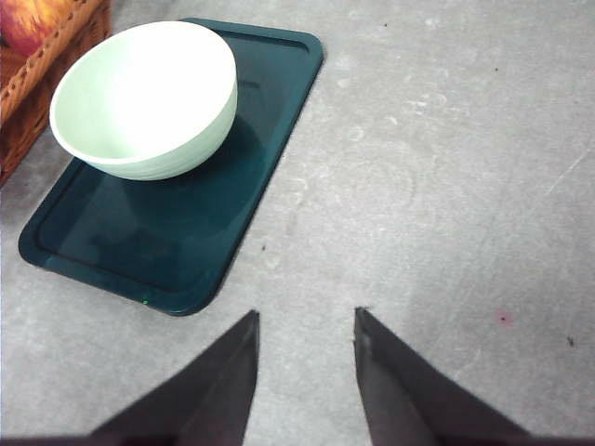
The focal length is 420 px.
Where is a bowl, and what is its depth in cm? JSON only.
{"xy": [143, 107], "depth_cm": 34.4}
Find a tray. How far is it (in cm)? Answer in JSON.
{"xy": [155, 243], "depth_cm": 30.0}
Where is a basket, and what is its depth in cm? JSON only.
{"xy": [32, 78], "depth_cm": 31.7}
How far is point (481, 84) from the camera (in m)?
0.34
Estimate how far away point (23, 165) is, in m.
0.36
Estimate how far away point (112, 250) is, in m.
0.30
